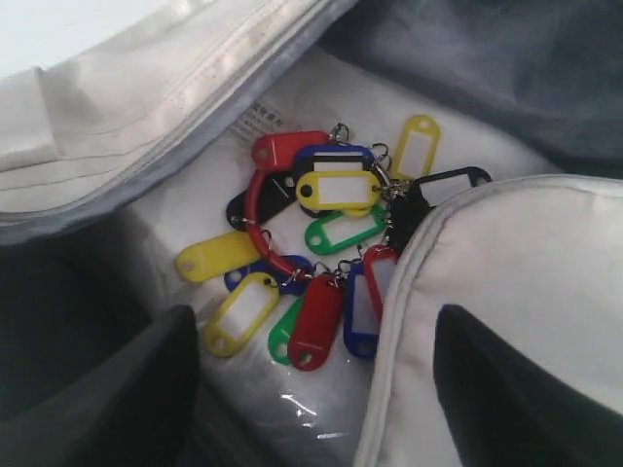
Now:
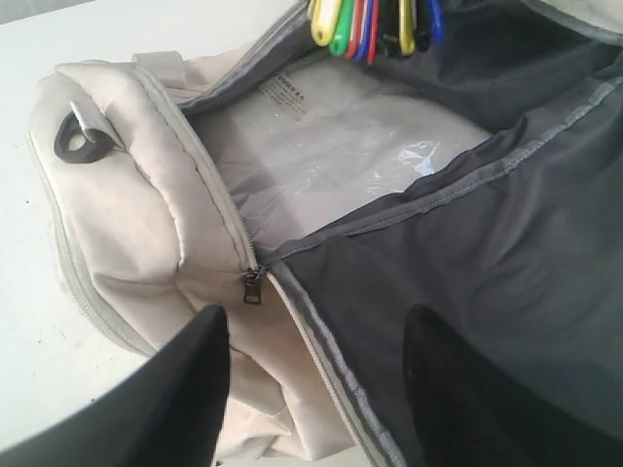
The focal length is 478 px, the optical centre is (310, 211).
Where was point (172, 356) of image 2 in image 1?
on the gripper
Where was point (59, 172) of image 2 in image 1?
out of view
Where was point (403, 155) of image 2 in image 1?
hidden
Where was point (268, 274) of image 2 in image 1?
out of view
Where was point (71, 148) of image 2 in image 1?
out of view
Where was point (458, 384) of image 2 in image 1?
on the gripper
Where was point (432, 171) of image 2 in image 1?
hidden
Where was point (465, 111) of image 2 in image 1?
[527, 131]
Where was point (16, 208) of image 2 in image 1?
out of view
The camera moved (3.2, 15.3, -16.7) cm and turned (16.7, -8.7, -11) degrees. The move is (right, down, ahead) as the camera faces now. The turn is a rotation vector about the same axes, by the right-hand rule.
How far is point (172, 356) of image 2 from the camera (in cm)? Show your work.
Match in image 1: it moves with the camera, so can't triangulate
Depth ≈ 9.1 cm
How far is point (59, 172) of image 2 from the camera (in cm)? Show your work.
Match in image 1: out of view, so can't triangulate
Depth ≈ 26.1 cm
